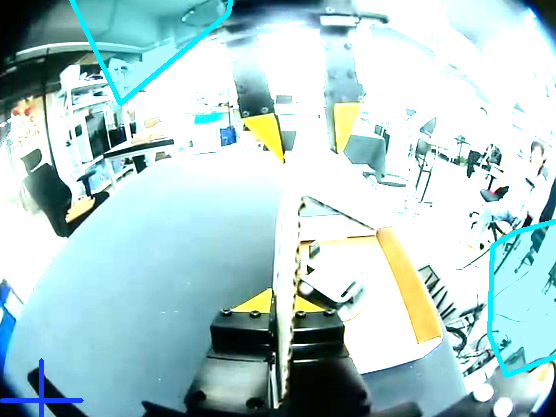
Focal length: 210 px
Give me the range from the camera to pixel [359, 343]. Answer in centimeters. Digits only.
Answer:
16.5
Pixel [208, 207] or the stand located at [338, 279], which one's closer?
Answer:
stand located at [338, 279]
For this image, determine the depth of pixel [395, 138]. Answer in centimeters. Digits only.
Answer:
163.2
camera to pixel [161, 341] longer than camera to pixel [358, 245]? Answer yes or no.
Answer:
no
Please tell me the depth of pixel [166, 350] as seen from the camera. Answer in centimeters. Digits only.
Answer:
15.3
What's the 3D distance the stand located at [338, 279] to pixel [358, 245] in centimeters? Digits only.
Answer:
9.6
